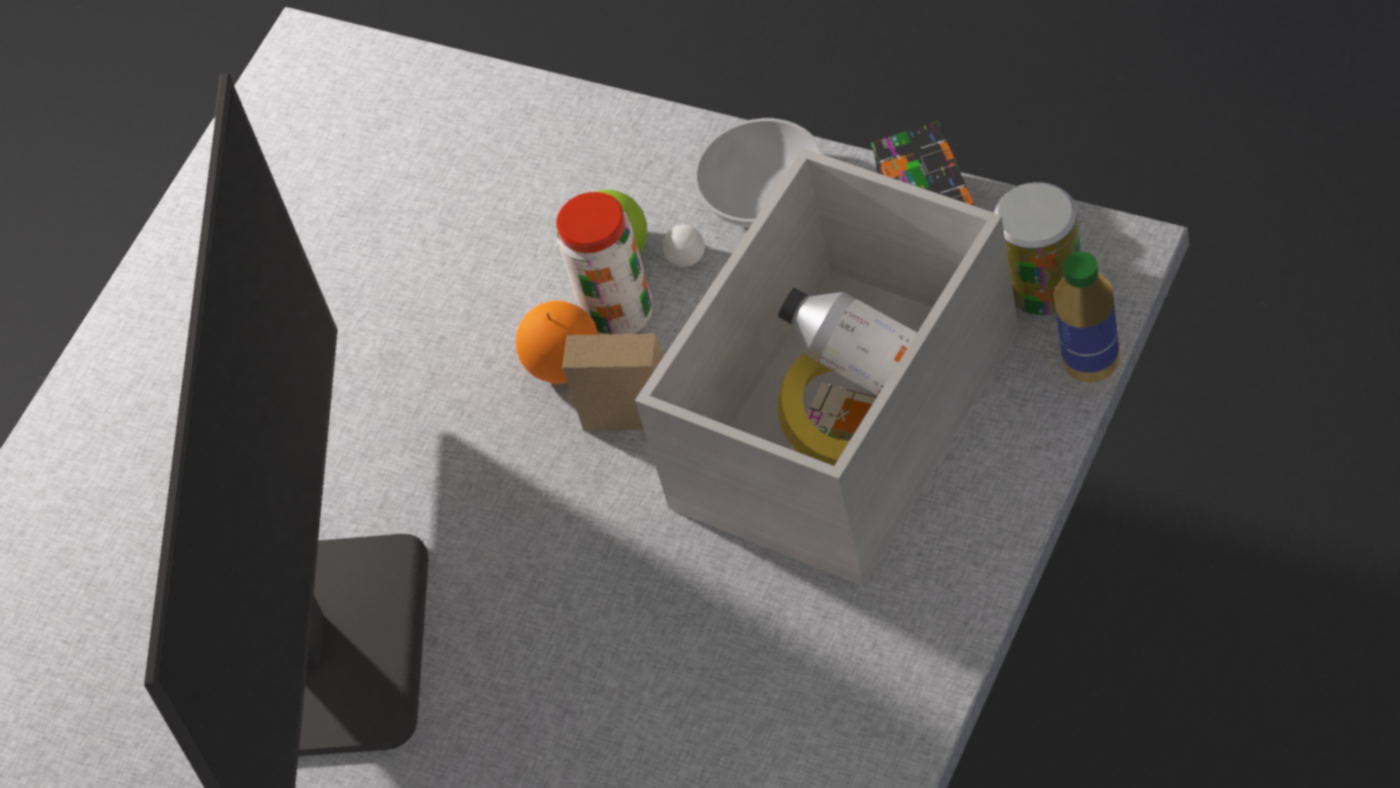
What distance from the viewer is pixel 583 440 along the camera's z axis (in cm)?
305.4

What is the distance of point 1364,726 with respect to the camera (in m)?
3.509

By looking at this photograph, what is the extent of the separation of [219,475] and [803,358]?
56.4 cm

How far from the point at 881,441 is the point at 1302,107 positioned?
1.350 meters

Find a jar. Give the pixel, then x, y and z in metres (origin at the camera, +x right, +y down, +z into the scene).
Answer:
(604, 263), at (-0.086, -0.118, 3.016)

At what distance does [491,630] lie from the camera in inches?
116.16

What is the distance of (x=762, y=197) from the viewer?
3179mm

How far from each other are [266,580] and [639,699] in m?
0.347

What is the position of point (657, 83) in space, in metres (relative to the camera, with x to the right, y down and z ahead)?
(-0.053, -0.390, 4.189)

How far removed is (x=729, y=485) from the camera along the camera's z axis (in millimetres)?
2894

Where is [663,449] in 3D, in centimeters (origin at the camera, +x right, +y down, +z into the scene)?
(-3.2, 4.8, 290.5)

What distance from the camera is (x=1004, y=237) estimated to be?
115.46 inches

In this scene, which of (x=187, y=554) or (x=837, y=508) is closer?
(x=187, y=554)

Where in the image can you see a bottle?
[848, 336]

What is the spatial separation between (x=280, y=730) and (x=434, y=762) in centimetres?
17.0

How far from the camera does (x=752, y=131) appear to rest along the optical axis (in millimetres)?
3197

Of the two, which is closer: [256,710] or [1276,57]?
[256,710]

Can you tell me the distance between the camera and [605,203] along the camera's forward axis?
302.0 cm

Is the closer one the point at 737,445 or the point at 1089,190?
the point at 737,445
